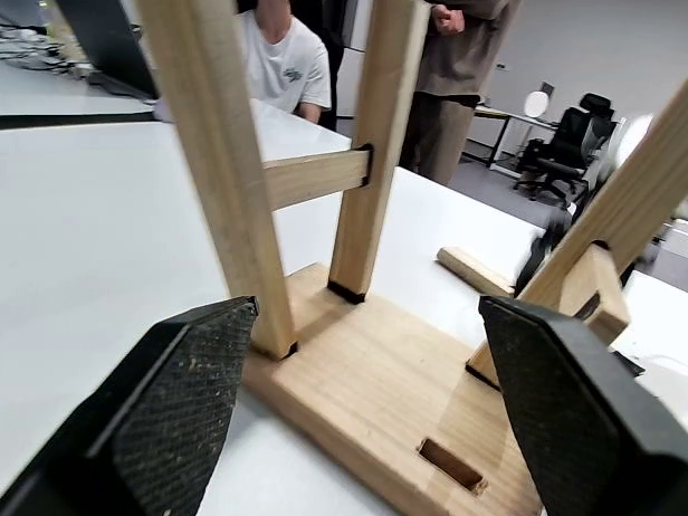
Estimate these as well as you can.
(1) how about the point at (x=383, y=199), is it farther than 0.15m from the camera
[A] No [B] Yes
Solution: [B] Yes
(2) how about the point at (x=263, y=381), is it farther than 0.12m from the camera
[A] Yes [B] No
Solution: [A] Yes
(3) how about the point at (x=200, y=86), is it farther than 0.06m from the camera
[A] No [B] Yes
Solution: [B] Yes
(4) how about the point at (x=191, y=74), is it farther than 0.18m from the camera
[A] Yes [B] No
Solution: [B] No
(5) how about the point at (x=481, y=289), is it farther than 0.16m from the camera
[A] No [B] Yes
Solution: [B] Yes
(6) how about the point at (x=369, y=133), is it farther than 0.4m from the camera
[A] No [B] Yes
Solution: [A] No
